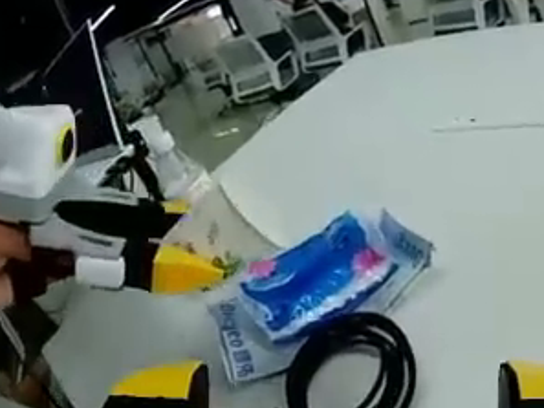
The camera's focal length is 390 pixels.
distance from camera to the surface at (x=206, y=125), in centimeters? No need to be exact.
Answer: About 468 cm.
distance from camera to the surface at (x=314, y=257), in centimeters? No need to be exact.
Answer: About 34 cm.
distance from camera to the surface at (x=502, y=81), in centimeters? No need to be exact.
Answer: About 55 cm.
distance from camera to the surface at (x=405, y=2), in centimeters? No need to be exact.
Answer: About 483 cm.
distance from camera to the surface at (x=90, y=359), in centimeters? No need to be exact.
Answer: About 44 cm.
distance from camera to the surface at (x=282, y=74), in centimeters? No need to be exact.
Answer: About 311 cm.
